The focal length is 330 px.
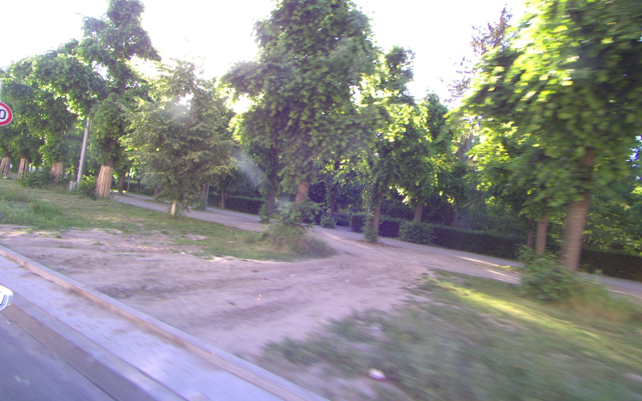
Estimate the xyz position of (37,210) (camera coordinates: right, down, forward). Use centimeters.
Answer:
(-914, 3, 1060)

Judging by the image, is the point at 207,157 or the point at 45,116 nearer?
the point at 207,157

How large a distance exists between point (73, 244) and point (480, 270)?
40.5 feet

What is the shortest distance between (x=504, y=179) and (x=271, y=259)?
9.57 metres

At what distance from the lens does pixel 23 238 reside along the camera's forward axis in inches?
264

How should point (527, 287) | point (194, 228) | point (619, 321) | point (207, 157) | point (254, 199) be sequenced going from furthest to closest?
point (254, 199)
point (207, 157)
point (194, 228)
point (527, 287)
point (619, 321)

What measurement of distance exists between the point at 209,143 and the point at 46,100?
43.1 ft

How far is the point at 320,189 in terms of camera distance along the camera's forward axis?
40749 mm

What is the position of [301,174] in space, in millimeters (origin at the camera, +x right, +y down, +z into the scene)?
(-684, -1087, 10686)

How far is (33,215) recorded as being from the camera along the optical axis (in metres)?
9.84

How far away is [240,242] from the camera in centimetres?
1037

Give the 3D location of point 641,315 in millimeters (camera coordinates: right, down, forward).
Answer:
(6327, 2029, 6553)

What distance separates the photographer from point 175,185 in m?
14.6

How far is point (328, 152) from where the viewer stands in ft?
34.0

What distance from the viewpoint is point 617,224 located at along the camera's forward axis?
72.2 feet

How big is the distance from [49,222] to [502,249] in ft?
83.3

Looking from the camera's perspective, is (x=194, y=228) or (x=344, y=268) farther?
(x=194, y=228)

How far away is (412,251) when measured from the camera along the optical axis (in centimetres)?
1577

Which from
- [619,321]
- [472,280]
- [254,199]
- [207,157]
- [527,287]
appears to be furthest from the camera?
[254,199]

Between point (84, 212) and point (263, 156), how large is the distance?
9227mm

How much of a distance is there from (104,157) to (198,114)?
7.33m

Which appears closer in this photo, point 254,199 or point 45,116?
point 45,116

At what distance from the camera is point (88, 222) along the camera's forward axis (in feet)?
33.2
